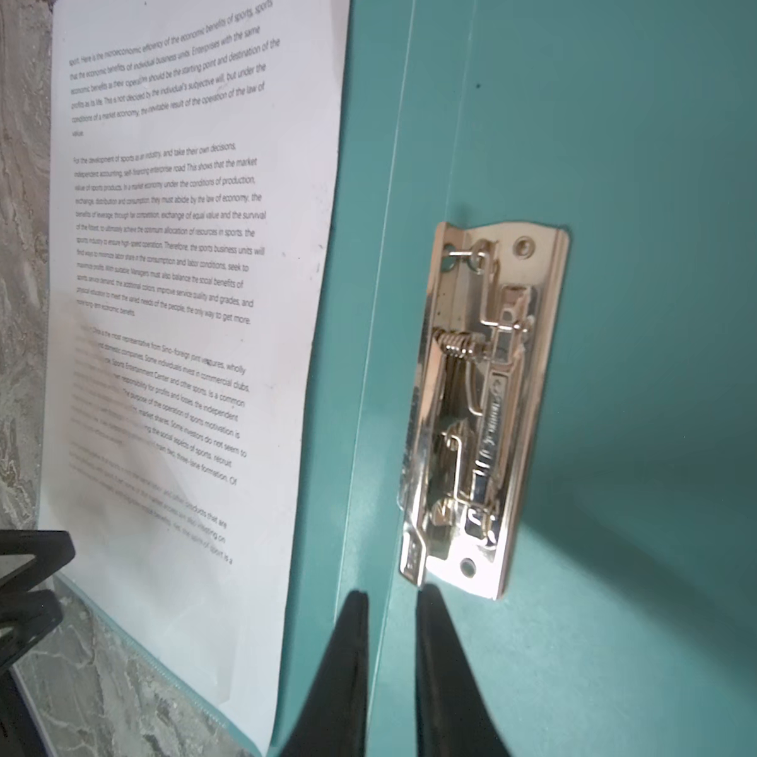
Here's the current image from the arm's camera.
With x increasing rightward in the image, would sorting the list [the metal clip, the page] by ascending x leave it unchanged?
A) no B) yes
A) no
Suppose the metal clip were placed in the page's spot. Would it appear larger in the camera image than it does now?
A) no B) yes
A) no
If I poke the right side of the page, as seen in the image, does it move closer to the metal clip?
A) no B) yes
A) no
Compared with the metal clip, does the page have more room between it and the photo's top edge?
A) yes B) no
B) no
